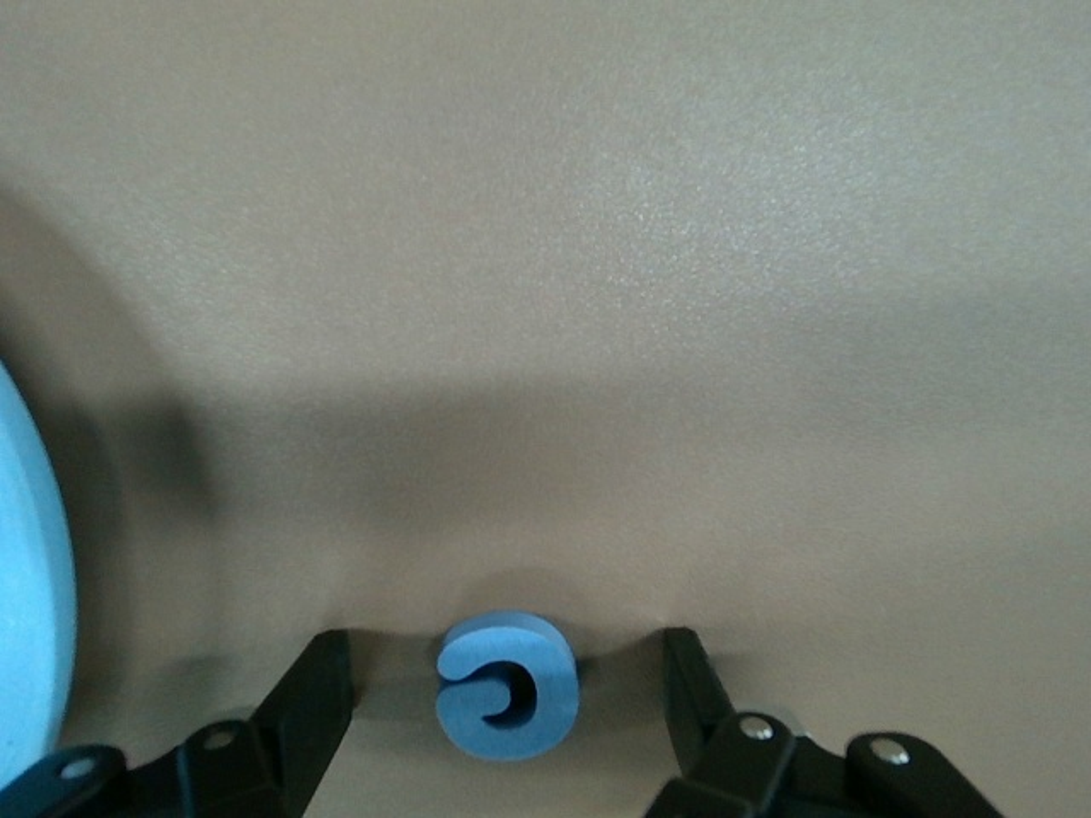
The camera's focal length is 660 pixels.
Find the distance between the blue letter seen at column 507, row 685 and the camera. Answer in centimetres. 14.3 centimetres.
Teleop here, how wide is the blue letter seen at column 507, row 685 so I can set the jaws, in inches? 1.2 inches.
